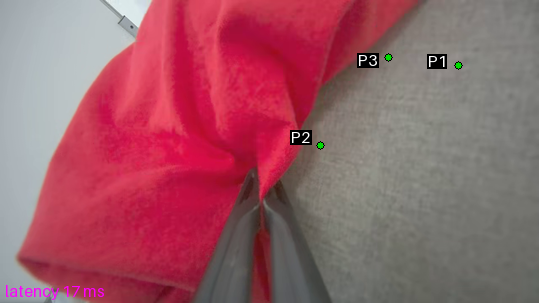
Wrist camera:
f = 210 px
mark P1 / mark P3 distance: 1.0in
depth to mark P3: 3.3in
